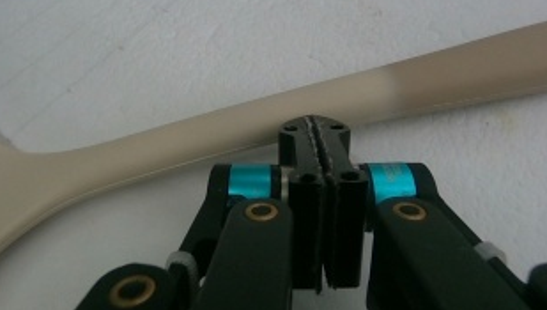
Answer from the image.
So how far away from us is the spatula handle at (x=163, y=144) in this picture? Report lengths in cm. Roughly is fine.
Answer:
10 centimetres
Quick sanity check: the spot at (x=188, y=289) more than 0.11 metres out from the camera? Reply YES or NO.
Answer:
NO
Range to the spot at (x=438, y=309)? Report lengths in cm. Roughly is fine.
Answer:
5 centimetres
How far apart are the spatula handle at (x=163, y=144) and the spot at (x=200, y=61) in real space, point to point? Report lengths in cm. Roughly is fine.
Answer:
4 centimetres
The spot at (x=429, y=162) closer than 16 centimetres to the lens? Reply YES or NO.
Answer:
YES
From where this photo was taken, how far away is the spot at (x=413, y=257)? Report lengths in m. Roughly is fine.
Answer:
0.06 metres
